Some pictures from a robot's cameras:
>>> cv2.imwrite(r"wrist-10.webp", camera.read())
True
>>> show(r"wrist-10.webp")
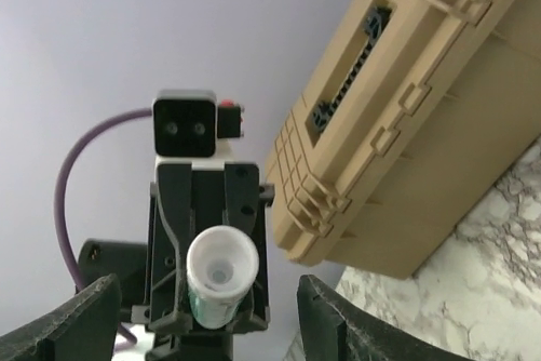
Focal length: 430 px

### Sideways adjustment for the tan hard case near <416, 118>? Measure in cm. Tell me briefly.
19.8 cm to the right, more or less.

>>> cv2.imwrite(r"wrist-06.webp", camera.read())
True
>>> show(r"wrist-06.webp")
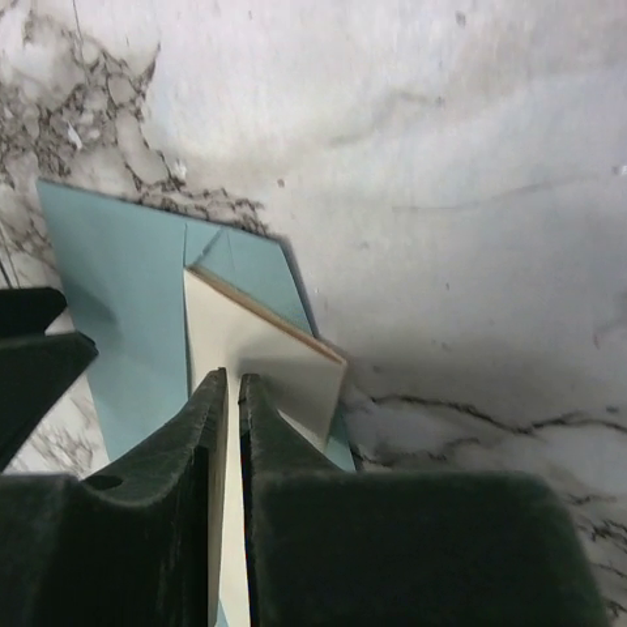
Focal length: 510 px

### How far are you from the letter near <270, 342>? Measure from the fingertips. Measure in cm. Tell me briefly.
Approximately 1.8 cm.

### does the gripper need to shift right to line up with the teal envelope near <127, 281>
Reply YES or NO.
NO

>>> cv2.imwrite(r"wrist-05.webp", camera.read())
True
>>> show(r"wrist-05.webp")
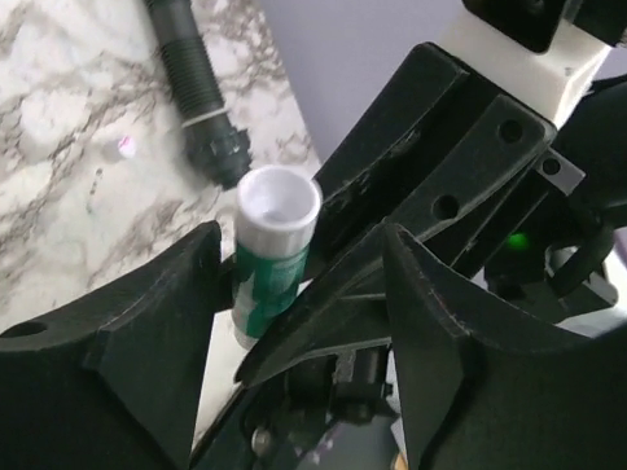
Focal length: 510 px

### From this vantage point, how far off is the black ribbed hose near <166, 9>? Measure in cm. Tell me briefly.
I'd say 52.3 cm.

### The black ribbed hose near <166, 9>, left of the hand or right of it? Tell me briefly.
Left, I think.

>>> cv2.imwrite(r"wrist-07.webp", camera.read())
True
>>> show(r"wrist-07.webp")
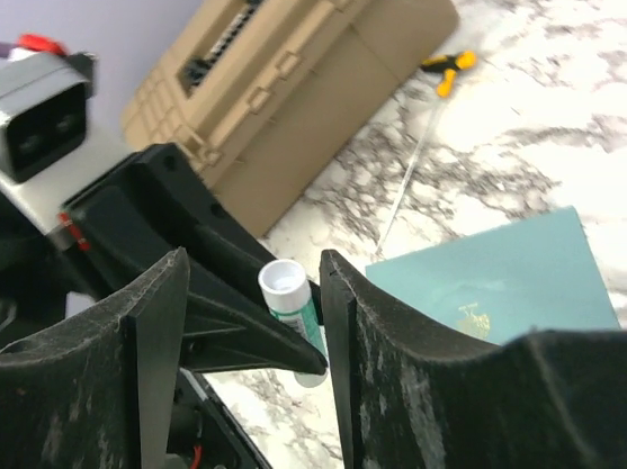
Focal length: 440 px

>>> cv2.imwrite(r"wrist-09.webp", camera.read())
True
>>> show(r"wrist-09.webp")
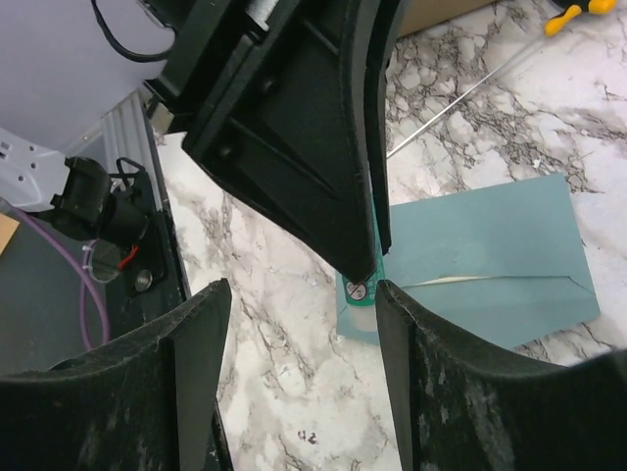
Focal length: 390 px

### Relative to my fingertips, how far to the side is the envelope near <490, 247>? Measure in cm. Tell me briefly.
That's 16.4 cm to the right.

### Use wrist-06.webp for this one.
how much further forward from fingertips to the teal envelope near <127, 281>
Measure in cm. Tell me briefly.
4.9 cm along the approach axis.

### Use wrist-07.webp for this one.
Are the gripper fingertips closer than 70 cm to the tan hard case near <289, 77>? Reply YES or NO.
YES

